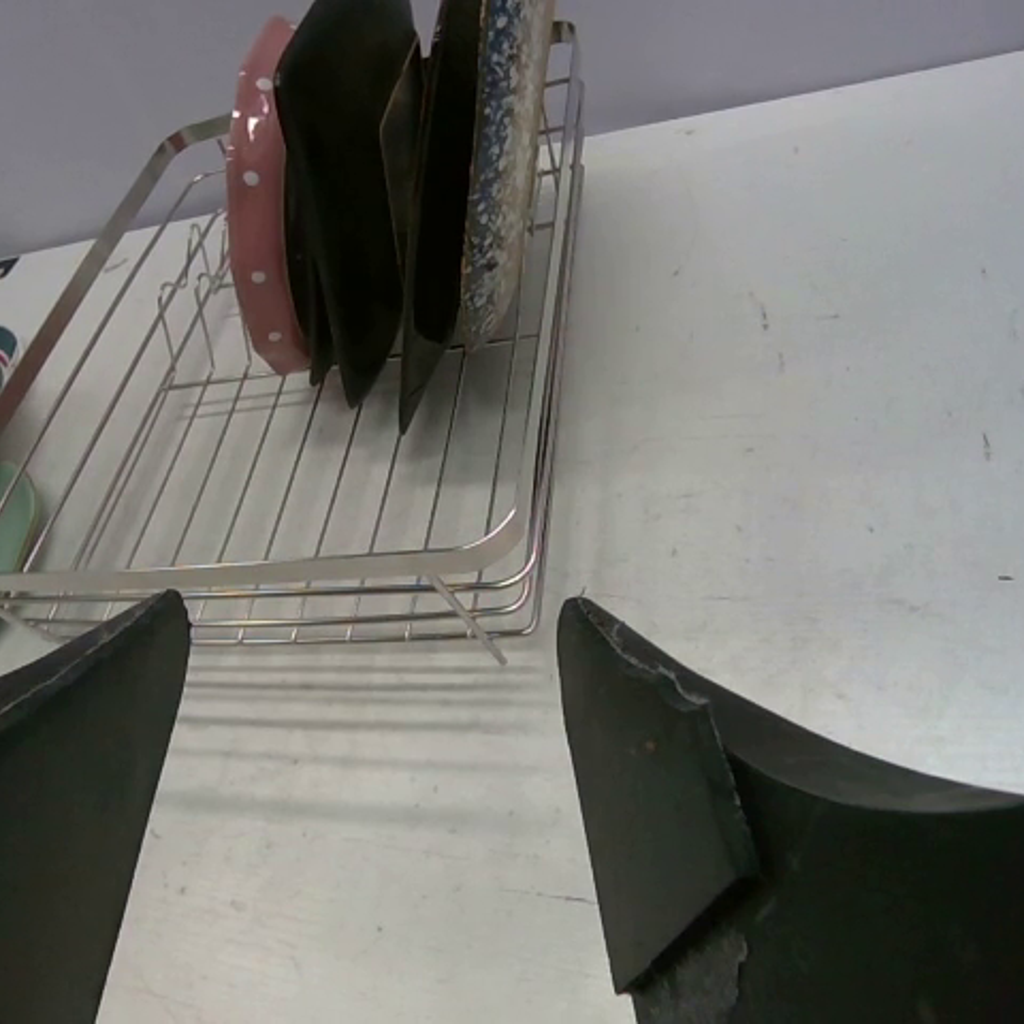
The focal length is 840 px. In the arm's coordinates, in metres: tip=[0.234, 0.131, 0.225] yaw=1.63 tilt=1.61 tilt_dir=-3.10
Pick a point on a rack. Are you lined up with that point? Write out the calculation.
Rack: pixel (214, 478)
Going straight down, the gripper lands at: (597, 938)
Offset right in the image ≈ -0.198 m
Offset up in the image ≈ 0.286 m
Image right, in the arm's axes = (cos(yaw), sin(yaw)) = (cos(1.63), sin(1.63)) = (-0.059, 0.998)
Image up, in the arm's axes = (-sin(yaw), cos(yaw)) = (-0.998, -0.059)
Move = offset right · image right + offset up · image up = -0.198 · (-0.059, 0.998) + 0.286 · (-0.998, -0.059) = (-0.274, -0.214) m
Goal = tip + move = (0.234, 0.131) + (-0.274, -0.214) = (-0.040, -0.083) m
Distance to move = √((-0.274)² + (-0.214)²) = 0.348 m
Lined up (within 0.02 m)? 0.348 ≥ 0.02, so no
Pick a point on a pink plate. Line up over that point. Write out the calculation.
Pink plate: pixel (257, 161)
Going straight down, the gripper lands at: (597, 938)
Offset right in the image ≈ -0.085 m
Offset up in the image ≈ 0.311 m
Image right, in the arm's axes = (cos(yaw), sin(yaw)) = (cos(1.63), sin(1.63)) = (-0.059, 0.998)
Image up, in the arm's axes = (-sin(yaw), cos(yaw)) = (-0.998, -0.059)
Move = offset right · image right + offset up · image up = -0.085 · (-0.059, 0.998) + 0.311 · (-0.998, -0.059) = (-0.305, -0.103) m
Goal = tip + move = (0.234, 0.131) + (-0.305, -0.103) = (-0.071, 0.028) m
Distance to move = √((-0.305)² + (-0.103)²) = 0.322 m
Lined up to begin with (within 0.02 m)? 0.322 ≥ 0.02, so no
